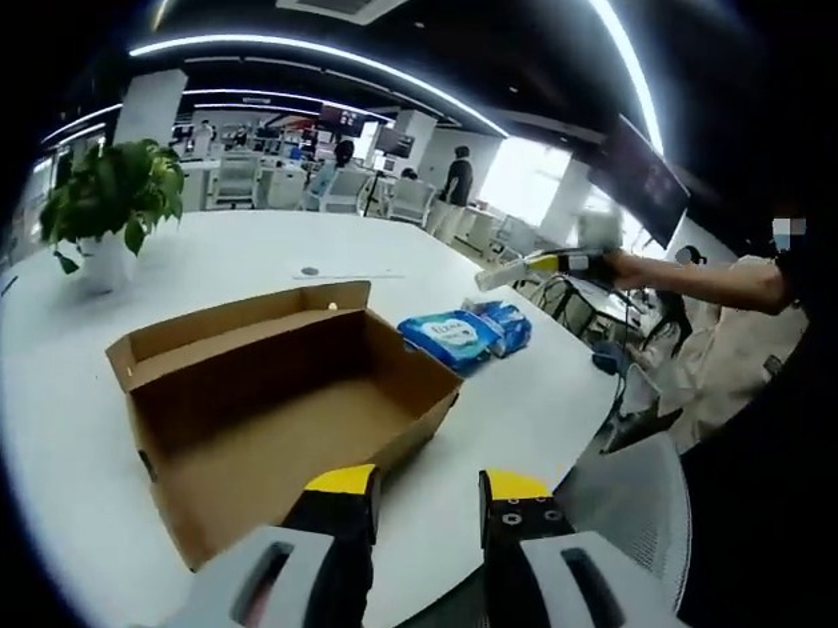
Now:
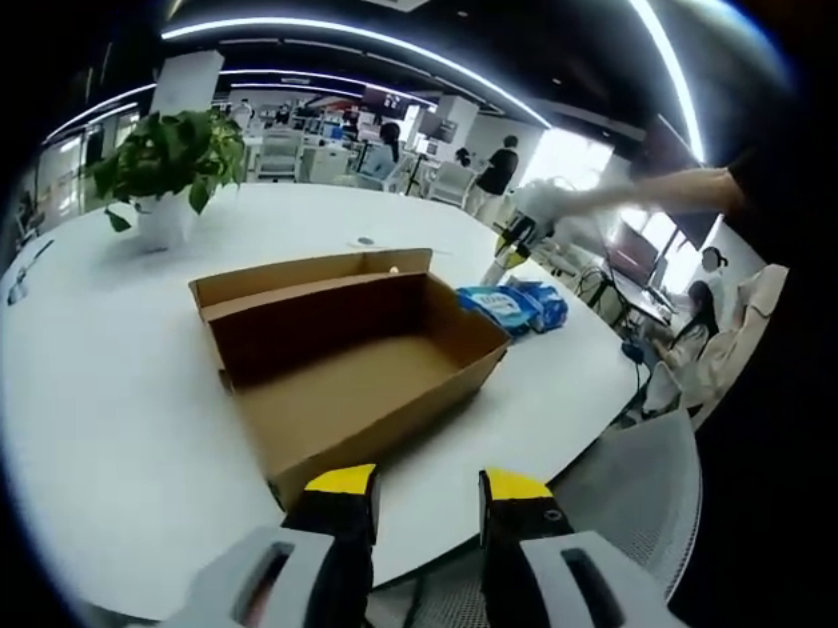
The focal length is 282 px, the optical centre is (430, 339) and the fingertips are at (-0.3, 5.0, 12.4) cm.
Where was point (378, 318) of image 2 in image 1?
[315, 365]
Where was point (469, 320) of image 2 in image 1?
[413, 362]
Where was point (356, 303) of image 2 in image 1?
[291, 350]
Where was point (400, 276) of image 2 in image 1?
[337, 316]
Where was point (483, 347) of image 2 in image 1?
[432, 391]
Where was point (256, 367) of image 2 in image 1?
[183, 436]
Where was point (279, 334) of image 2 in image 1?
[206, 395]
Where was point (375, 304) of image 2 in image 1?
[312, 349]
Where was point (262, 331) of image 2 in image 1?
[187, 394]
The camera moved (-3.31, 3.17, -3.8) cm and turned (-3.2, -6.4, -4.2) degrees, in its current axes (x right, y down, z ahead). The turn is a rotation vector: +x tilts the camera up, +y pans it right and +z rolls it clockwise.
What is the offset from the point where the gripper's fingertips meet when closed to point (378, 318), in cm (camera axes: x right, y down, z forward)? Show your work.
In image 1: (315, 365)
Lens distortion: too large to triangulate
Estimated depth ≈ 36.7 cm
Right of the camera = (x - centre x) * depth / focal length = (378 - 430) * 36.7 / 282 = -6.8 cm
Down from the camera = (y - centre y) * depth / focal length = (318 - 339) * 36.7 / 282 = -2.7 cm
Offset = (right, down, depth) - fingertips = (-6.8, -2.7, 36.7) - (-0.3, 5.0, 12.4) = (-6.5, -7.7, 24.3) cm
Would closing now pinch that exact spot? no
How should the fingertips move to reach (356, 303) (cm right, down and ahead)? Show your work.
In image 1: (291, 350)
Lens distortion: too large to triangulate
Estimated depth ≈ 32.5 cm
Right of the camera ≈ -8.7 cm
Down from the camera ≈ -4.3 cm
Offset = (right, down, depth) - fingertips = (-8.7, -4.3, 32.5) - (-0.3, 5.0, 12.4) = (-8.4, -9.3, 20.1) cm
Would closing now pinch that exact spot? no
